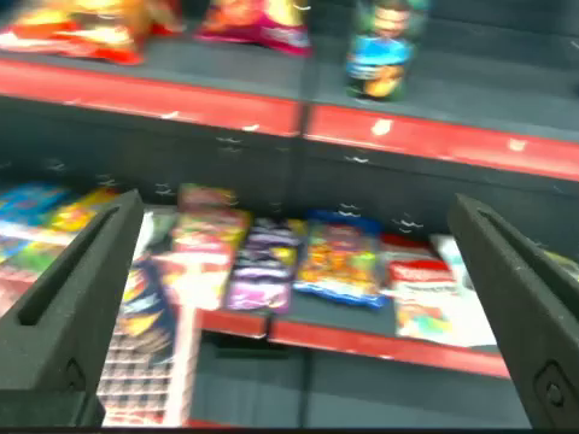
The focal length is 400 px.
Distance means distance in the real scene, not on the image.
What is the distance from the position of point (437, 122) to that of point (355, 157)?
1.221 ft

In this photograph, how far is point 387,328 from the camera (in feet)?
2.402

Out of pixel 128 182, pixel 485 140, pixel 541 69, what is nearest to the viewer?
pixel 485 140

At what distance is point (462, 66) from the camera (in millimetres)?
638

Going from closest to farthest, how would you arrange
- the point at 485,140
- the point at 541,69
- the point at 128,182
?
the point at 485,140 < the point at 541,69 < the point at 128,182

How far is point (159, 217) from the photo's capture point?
86.1 centimetres

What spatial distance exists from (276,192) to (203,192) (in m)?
0.173

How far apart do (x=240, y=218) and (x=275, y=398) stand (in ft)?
1.573

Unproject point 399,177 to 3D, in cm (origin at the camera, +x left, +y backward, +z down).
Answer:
(-23.4, -85.6, -8.3)

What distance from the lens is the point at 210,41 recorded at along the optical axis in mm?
589

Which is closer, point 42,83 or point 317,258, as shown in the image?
point 42,83

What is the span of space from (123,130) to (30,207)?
0.891ft

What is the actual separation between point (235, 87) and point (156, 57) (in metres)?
0.140

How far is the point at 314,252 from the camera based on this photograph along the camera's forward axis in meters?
0.807

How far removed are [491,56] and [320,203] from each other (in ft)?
1.409

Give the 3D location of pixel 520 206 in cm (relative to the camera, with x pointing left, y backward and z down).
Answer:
(-50.7, -89.0, -2.2)

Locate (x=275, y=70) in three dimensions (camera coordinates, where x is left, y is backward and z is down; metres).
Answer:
(0.020, -0.525, -0.195)

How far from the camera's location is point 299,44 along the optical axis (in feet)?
1.918

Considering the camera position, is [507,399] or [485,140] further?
[507,399]

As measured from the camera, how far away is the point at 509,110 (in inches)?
19.73

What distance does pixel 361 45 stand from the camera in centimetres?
44.8

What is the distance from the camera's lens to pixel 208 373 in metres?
1.005

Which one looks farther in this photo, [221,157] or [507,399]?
[507,399]
